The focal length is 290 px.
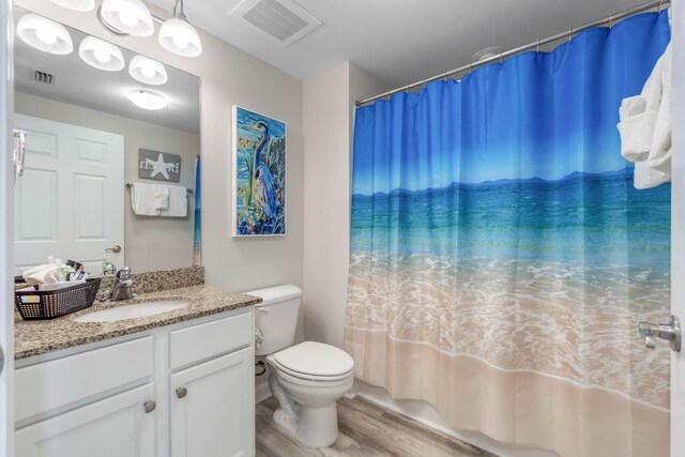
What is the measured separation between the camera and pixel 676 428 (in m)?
0.64

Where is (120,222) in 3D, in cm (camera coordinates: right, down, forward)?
(-109, -3, 142)

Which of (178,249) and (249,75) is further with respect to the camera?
(249,75)

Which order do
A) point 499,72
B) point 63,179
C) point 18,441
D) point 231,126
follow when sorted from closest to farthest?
point 18,441 < point 63,179 < point 499,72 < point 231,126

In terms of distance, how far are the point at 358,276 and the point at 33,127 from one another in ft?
5.75

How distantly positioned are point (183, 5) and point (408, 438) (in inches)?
104

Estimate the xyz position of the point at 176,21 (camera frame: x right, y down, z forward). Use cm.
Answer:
(-75, -93, 130)

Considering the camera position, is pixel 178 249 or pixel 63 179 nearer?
pixel 63 179

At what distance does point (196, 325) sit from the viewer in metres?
1.19

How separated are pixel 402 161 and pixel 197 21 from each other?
1.42m

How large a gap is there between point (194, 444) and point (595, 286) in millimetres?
1805

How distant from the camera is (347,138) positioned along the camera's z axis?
6.63 ft

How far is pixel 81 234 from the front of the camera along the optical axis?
1311 mm

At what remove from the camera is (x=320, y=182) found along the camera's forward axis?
218cm

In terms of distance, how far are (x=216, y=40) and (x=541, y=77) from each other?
1.80 m

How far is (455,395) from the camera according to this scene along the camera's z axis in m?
1.58

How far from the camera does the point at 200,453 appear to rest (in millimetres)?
1200

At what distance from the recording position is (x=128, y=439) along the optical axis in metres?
1.02

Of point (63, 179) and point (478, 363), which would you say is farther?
point (478, 363)

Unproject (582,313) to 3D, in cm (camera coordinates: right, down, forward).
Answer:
(104, 37, 125)

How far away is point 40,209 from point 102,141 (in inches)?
15.4

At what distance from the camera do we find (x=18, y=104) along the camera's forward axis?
1154mm

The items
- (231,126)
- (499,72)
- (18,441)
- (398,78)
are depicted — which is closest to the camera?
(18,441)
